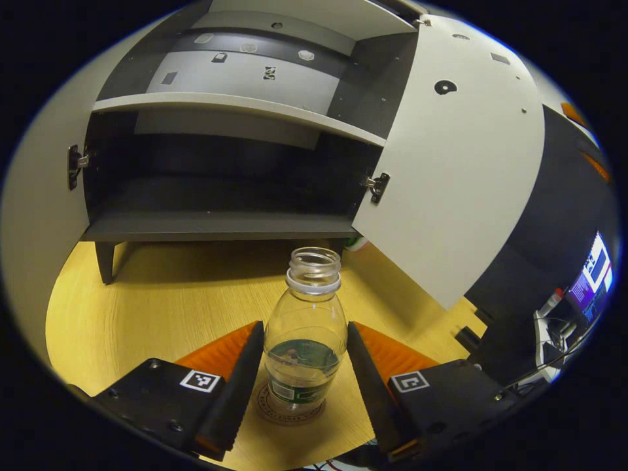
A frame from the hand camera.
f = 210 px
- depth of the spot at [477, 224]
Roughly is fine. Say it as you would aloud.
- Nineteen centimetres.
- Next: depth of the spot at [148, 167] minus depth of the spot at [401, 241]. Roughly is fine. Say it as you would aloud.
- Seven centimetres.
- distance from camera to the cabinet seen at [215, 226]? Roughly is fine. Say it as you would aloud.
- Twenty-six centimetres.
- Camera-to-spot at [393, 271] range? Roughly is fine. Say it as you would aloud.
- Forty-seven centimetres.
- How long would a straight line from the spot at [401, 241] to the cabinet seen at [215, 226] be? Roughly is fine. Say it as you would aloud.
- Twenty-six centimetres.
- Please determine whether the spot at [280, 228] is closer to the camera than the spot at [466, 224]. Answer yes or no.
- No.
